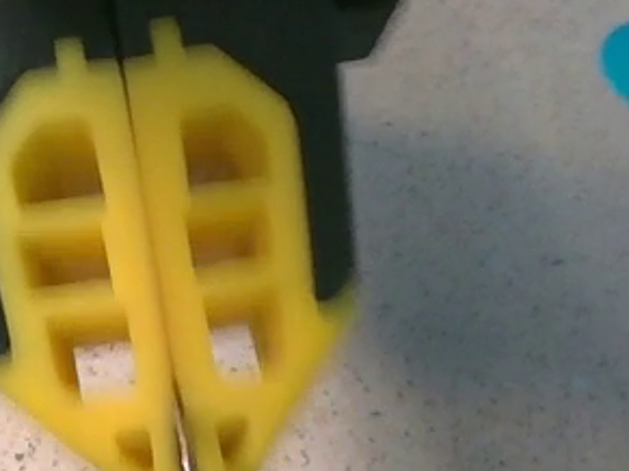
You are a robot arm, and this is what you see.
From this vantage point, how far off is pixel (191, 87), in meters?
Around 0.105 meters.

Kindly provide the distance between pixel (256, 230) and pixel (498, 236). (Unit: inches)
Around 13.3 inches.

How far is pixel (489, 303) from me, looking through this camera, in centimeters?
Around 41.2 centimeters.

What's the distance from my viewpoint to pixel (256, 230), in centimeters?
Around 11.1 centimeters.

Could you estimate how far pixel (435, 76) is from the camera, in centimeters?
Around 48.9 centimeters.

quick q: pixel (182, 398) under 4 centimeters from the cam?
No.

